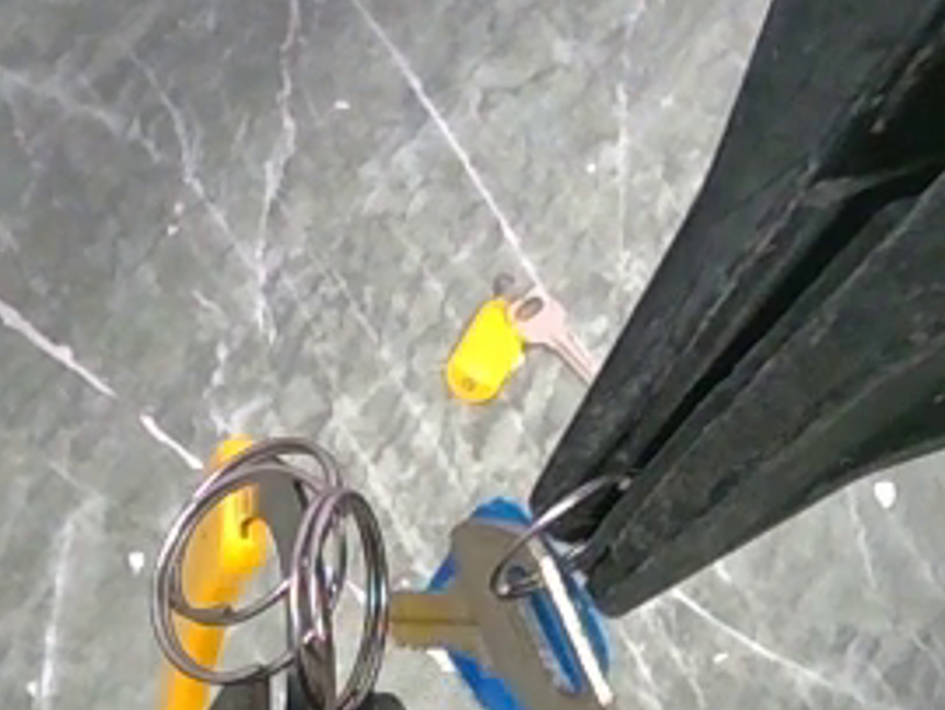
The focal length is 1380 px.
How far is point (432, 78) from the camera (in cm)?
58.3
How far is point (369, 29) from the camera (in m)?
0.586
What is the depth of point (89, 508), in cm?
50.8
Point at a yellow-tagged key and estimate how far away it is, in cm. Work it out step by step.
Location: (488, 355)
Edges: (454, 395), (512, 320)
Span in pixels = sqrt((512 - 454)**2 + (395 - 320)**2) = 95 px
Physical span ~ 4.0 cm
Depth = focal length * physical span / span in pixels = 1380 * 4.0 / 95 = 58.1 cm
